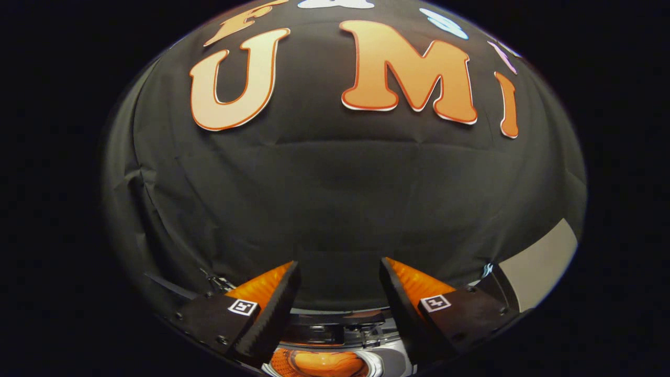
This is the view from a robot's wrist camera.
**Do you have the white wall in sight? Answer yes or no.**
No

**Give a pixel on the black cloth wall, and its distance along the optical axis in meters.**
(335, 199), 0.472 metres

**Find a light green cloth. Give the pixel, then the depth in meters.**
Light green cloth not visible

